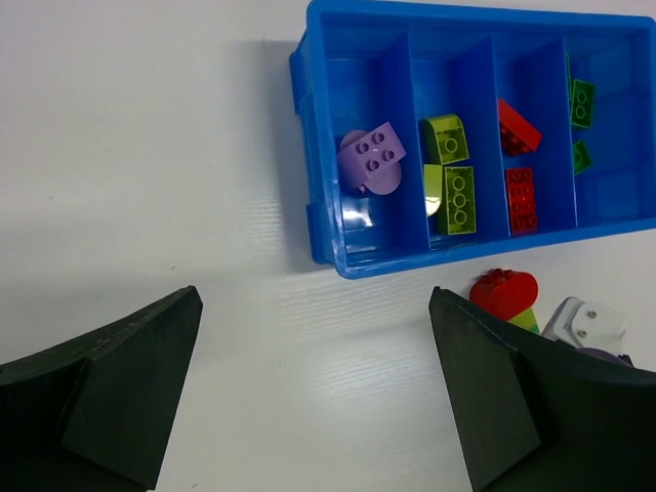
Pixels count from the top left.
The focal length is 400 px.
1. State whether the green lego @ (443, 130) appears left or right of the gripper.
My answer: right.
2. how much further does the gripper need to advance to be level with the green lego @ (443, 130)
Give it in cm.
Something like 23.9cm.
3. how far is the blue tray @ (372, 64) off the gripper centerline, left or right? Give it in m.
It comes to 0.047m right.
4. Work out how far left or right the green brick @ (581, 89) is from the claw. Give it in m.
0.277m right.
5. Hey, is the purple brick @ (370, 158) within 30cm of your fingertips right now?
Yes
